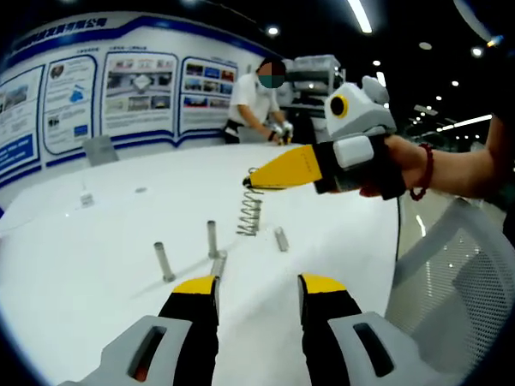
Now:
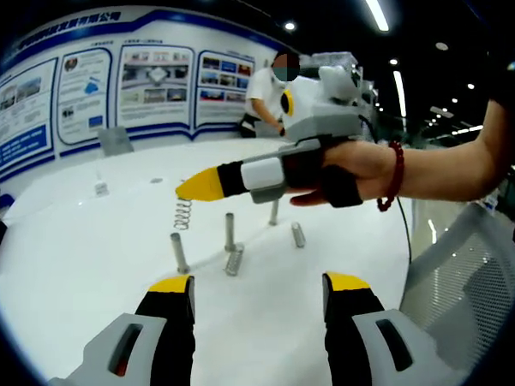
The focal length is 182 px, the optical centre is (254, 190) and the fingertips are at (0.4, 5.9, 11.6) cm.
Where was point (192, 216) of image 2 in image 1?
[174, 224]
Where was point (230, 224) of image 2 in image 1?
[212, 232]
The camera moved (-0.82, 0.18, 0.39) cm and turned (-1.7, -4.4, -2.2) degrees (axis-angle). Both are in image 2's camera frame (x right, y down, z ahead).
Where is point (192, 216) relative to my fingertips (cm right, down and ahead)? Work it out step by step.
Same point in image 1: (174, 224)
Lens distortion: small
With the camera's turn undone = (174, 224) rotated by (1.7, 4.4, 2.2) degrees = (189, 215)
Parallax in x = 189 − 192 = -3 px, too small to triangulate
Estimated depth ≈ 32.9 cm
Right of the camera ≈ -11.8 cm
Down from the camera ≈ 4.8 cm
From the fingertips = (right, down, depth) − fingertips = (-11.8, 4.8, 32.9) − (0.4, 5.9, 11.6) = (-12.2, -1.1, 21.3) cm
If I closed now, would that point be between the fingertips? no
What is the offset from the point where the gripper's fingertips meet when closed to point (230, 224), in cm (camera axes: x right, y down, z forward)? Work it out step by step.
Same point in image 1: (212, 232)
Lens distortion: small
With the camera's turn undone = (212, 232) rotated by (1.7, 4.4, 2.2) degrees = (225, 224)
Parallax in x = 225 − 230 = -5 px, too small to triangulate
Estimated depth ≈ 23.6 cm
Right of the camera ≈ -3.3 cm
Down from the camera ≈ 4.5 cm
From the fingertips = (right, down, depth) − fingertips = (-3.3, 4.5, 23.6) − (0.4, 5.9, 11.6) = (-3.7, -1.4, 12.0) cm
If I closed now, would that point be between the fingertips? no
